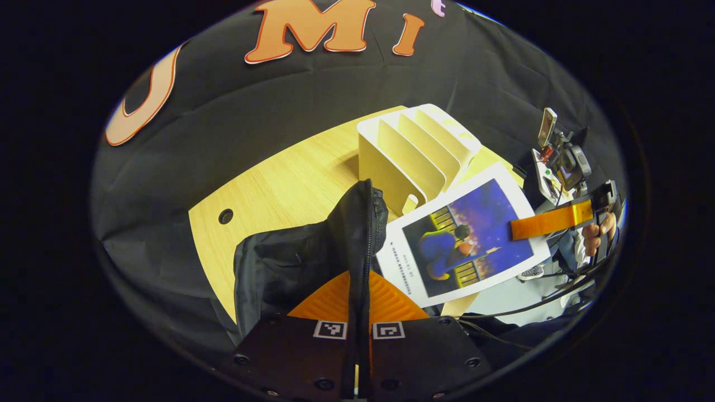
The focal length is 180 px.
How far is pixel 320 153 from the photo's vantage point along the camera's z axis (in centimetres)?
57.2

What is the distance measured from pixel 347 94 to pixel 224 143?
45.8cm

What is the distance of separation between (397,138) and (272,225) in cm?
39.2

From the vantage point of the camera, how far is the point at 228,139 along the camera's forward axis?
38.4 centimetres

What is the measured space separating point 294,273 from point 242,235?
8.02 inches

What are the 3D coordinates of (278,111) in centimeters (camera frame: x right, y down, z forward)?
(-23.3, -31.4, 42.9)

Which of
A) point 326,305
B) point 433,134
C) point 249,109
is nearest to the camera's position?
point 326,305

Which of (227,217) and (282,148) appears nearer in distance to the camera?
(227,217)

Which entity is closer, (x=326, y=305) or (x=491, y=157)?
(x=326, y=305)

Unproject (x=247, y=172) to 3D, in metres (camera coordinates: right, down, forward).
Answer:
(-0.377, -0.128, 0.527)

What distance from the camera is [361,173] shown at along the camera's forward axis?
0.471 m

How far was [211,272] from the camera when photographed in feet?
1.055

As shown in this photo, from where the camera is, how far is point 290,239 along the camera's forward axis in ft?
1.136

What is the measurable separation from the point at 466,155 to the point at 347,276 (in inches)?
20.40

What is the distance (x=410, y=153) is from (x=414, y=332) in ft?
1.318

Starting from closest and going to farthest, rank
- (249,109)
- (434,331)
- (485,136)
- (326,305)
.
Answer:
(434,331) → (326,305) → (249,109) → (485,136)

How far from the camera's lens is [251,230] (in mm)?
403

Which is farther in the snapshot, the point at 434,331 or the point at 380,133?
the point at 380,133

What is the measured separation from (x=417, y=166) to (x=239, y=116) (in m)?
0.493

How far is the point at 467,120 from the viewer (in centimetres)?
90.0

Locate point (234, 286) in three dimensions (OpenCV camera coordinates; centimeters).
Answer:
(-24.7, 18.8, 26.3)

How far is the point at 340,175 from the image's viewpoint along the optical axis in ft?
1.683

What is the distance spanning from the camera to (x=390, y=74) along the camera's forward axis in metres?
0.532
